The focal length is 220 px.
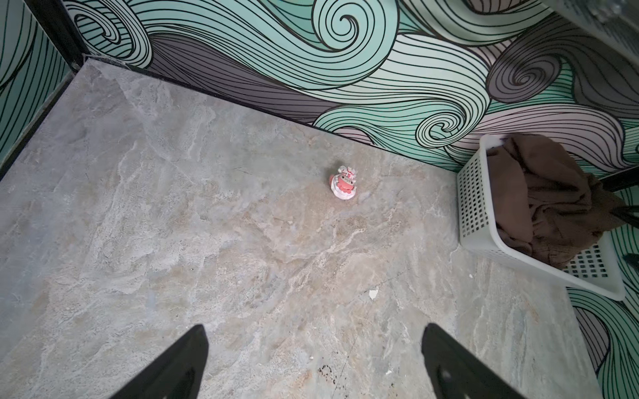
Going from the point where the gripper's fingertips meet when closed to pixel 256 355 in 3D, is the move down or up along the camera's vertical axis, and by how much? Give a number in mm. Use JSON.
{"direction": "down", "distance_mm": 147}

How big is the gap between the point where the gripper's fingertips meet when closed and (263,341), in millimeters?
275

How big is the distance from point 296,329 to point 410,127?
45.4 cm

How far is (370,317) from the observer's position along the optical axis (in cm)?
38.4

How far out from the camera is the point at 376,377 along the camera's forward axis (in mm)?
353

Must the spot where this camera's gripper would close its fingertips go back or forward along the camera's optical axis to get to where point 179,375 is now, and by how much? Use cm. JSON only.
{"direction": "back", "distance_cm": 2.0}

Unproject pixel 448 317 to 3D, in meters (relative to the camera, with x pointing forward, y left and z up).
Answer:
(0.431, -0.257, -0.202)

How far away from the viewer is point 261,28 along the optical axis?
363mm

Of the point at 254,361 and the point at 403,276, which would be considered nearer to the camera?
the point at 254,361

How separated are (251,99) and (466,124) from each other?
470 millimetres

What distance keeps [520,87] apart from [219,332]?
637mm

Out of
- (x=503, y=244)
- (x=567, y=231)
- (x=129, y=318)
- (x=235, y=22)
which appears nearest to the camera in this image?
(x=129, y=318)

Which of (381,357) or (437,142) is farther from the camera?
(437,142)

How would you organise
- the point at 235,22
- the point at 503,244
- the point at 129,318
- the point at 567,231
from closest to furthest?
the point at 129,318 → the point at 235,22 → the point at 503,244 → the point at 567,231

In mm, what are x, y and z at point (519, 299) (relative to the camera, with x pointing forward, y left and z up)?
(505, -462, -200)

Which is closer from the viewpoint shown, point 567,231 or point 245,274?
point 245,274

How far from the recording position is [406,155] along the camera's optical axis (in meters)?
0.579

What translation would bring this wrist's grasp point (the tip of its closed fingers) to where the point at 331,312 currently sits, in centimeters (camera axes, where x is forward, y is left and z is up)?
(27.3, -2.8, -11.3)

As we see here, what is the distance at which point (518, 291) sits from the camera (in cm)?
51.2

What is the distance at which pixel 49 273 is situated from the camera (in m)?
0.277

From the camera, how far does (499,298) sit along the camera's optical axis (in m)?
0.488

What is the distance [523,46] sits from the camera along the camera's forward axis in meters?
0.352

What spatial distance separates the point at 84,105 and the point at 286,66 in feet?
1.094

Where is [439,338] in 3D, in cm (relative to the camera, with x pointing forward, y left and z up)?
(8.2, -4.6, -4.6)

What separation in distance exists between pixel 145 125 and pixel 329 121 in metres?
0.349

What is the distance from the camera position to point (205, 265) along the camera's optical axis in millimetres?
334

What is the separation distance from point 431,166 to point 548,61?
0.255 metres
